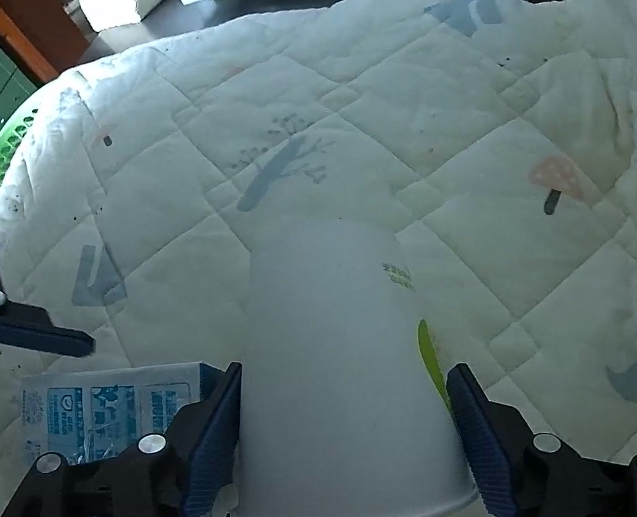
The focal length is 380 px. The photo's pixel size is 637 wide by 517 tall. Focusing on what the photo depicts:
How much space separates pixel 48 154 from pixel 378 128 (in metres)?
0.275

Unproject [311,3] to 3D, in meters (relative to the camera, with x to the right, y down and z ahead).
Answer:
(-0.009, -0.202, 0.251)

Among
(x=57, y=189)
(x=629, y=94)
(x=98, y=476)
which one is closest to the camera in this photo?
(x=98, y=476)

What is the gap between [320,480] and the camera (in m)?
0.075

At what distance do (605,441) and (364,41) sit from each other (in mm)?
239

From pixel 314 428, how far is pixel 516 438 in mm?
47

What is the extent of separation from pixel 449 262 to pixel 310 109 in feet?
0.361

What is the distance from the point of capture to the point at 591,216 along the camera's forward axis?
0.137 meters

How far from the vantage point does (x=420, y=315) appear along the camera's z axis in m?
0.109

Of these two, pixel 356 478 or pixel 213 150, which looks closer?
pixel 356 478

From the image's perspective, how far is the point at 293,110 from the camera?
196mm

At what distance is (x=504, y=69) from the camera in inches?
6.53

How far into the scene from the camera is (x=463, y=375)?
0.097m

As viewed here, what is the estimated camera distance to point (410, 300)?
0.109 metres

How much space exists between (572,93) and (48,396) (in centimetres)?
28.7

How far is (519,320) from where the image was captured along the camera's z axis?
13.2cm

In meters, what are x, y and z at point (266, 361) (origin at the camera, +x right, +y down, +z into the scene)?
(-0.014, 0.028, 0.099)

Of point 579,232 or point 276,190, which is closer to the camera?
point 579,232

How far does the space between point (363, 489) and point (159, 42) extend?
353 mm

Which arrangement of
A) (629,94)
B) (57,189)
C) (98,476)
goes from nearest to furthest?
(98,476)
(629,94)
(57,189)

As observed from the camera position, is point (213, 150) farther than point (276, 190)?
Yes

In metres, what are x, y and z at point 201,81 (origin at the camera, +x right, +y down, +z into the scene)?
(-0.081, -0.121, 0.230)

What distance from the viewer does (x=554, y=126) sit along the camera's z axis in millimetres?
153
